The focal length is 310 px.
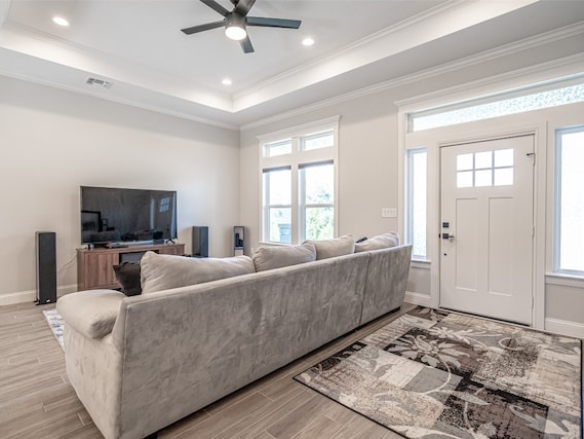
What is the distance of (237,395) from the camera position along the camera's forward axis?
2.00 m

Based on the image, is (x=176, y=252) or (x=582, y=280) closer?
(x=582, y=280)

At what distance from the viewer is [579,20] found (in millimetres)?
2990

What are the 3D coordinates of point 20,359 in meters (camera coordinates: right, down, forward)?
(-2.22, 1.14, 2.45)

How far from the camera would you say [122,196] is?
15.1ft

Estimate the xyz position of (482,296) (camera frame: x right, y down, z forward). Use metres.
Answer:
(2.18, 0.88, 3.66)

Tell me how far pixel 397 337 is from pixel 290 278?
147 centimetres

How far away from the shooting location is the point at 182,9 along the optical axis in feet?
10.3

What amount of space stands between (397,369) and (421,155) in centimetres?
282

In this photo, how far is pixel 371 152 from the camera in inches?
179

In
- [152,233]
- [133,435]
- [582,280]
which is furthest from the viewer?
[152,233]

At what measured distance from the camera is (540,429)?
176 centimetres

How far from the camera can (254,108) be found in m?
5.31

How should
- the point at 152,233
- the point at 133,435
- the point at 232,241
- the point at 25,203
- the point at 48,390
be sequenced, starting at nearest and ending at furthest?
the point at 133,435
the point at 48,390
the point at 25,203
the point at 152,233
the point at 232,241

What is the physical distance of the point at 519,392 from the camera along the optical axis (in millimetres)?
2122

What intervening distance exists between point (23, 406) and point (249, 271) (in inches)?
63.2

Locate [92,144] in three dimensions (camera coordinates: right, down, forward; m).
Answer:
(-2.99, -1.13, 4.55)

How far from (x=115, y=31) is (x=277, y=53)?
6.34 feet

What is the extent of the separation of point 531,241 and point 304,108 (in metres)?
3.68

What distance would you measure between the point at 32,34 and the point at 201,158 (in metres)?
2.91

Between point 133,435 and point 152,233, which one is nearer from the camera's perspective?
point 133,435

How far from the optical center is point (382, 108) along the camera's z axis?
4412mm

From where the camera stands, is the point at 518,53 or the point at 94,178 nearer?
the point at 518,53
